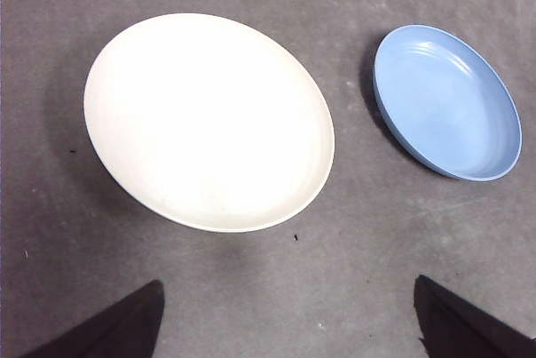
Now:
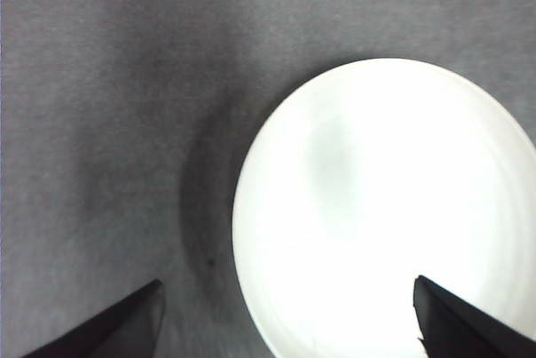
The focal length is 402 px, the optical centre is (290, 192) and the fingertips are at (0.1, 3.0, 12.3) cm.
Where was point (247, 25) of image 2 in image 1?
[93, 1]
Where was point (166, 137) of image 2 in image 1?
[31, 67]
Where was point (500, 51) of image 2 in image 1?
[284, 26]
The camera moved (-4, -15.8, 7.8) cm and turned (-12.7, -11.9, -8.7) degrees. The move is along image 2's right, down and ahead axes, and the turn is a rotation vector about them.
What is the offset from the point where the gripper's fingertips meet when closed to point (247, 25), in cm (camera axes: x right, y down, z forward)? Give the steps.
Match in image 1: (93, 1)
Lens distortion: small
With the camera's turn undone = (93, 1) rotated by (12.7, 11.9, 8.7) degrees = (207, -128)
Disparity in y = -128 - 25 = -153 px
Pixels from centre = -128 - 192 = -320 px
Depth = (focal length * move down - pixels from centre * move ahead) / disparity = (402 * (-15.8) - (-320) * 7.8) / (-153) = (-6351.6 - (-2496)) / (-153) = -3855.6 / (-153) = 25.2 cm
Right of the camera = (x - centre x) * depth / focal length = (247 - 290) * 25.2 / 402 = -2.7 cm
Down from the camera = (y - centre y) * depth / focal length = (25 - 192) * 25.2 / 402 = -10.5 cm
Offset = (right, down, depth) - fingertips = (-2.7, -10.5, 25.2) - (0.1, 3.0, 12.3) = (-2.8, -13.5, 12.9) cm
Between the fingers? no
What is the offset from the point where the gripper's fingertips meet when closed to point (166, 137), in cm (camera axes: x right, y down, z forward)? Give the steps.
Match in image 1: (31, 67)
Lens distortion: small
With the camera's turn undone = (31, 67) rotated by (12.7, 11.9, 8.7) degrees = (144, -54)
Disparity in y = -54 - 137 = -191 px
Pixels from centre = -54 - 192 = -246 px
Depth = (focal length * move down - pixels from centre * move ahead) / disparity = (402 * (-15.8) - (-246) * 7.8) / (-191) = (-6351.6 - (-1918.8)) / (-191) = -4432.8 / (-191) = 23.2 cm
Right of the camera = (x - centre x) * depth / focal length = (166 - 290) * 23.2 / 402 = -7.2 cm
Down from the camera = (y - centre y) * depth / focal length = (137 - 192) * 23.2 / 402 = -3.2 cm
Offset = (right, down, depth) - fingertips = (-7.2, -3.2, 23.2) - (0.1, 3.0, 12.3) = (-7.3, -6.2, 10.9) cm
Between the fingers? no
